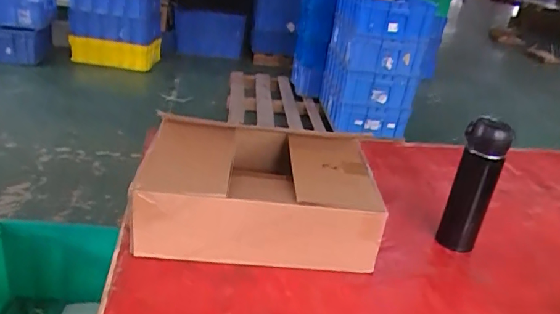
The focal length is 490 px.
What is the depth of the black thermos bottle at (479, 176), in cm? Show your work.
Edges: (495, 118), (447, 248)
Physical size ≈ 22.0 cm
Apparent size = √((495 − 447)² + (248 − 118)²) = 139 px
Distance = focal length × physical size ÷ apparent size = 490 × 22.0 ÷ 139 = 77.6 cm
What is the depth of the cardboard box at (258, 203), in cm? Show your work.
Edges: (128, 191), (387, 211)
Physical size ≈ 40.7 cm
Apparent size = √((387 − 128)² + (211 − 191)²) = 260 px
Distance = focal length × physical size ÷ apparent size = 490 × 40.7 ÷ 260 = 76.7 cm
